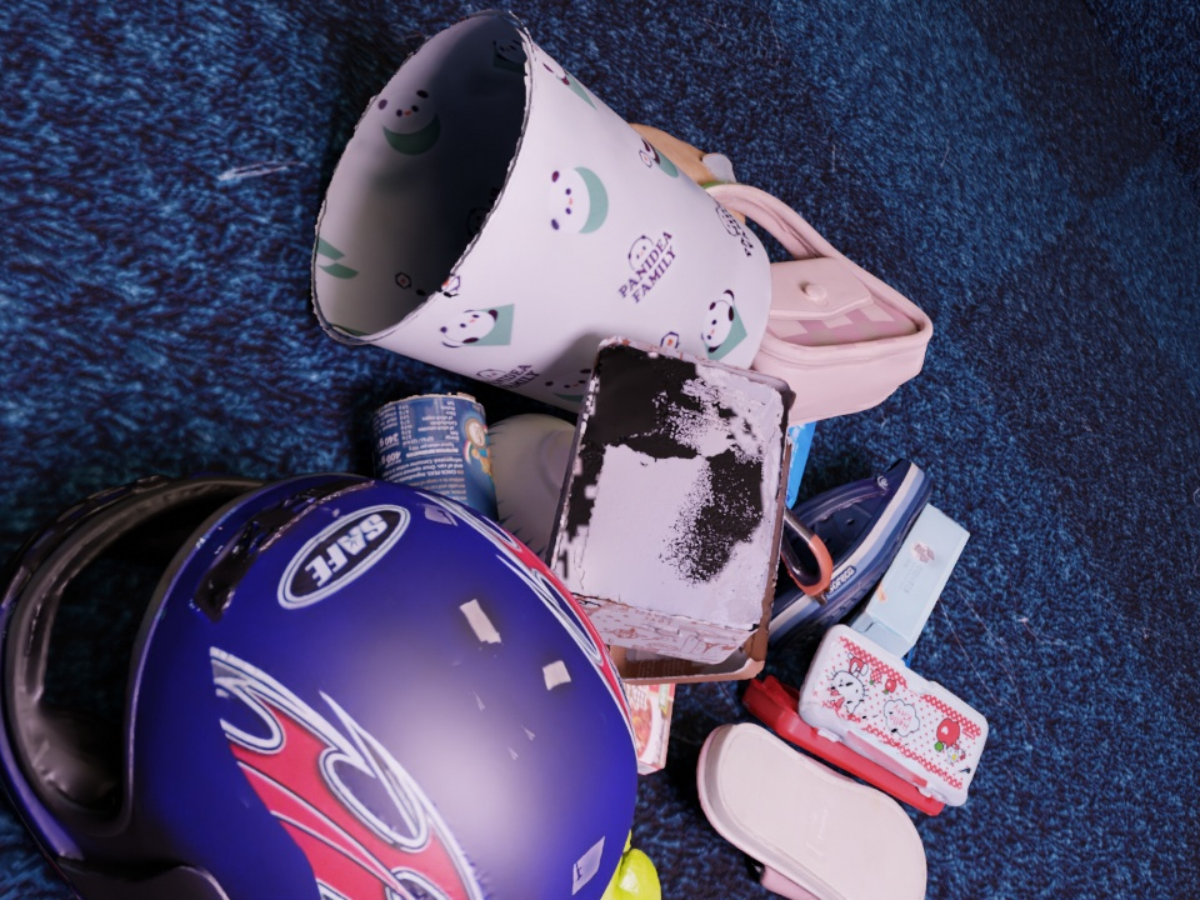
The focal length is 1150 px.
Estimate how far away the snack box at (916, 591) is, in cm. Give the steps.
Endpoints: (954, 520), (874, 642)
True span ~ 12.7 cm
Span in pixels = sqrt((954 - 874)**2 + (642 - 520)**2) = 146 px
Depth = focal length * true span / span in pixels = 1150 * 12.7 / 146 = 100.0 cm
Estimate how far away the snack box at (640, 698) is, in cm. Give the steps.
Endpoints: (591, 603), (649, 774)
True span ~ 13.0 cm
Span in pixels = sqrt((649 - 591)**2 + (774 - 603)**2) = 181 px
Depth = focal length * true span / span in pixels = 1150 * 13.0 / 181 = 82.6 cm
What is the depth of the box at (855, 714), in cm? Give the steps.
Endpoints: (750, 683), (964, 803)
True span ~ 19.8 cm
Span in pixels = sqrt((964 - 750)**2 + (803 - 683)**2) = 245 px
Depth = focal length * true span / span in pixels = 1150 * 19.8 / 245 = 92.9 cm
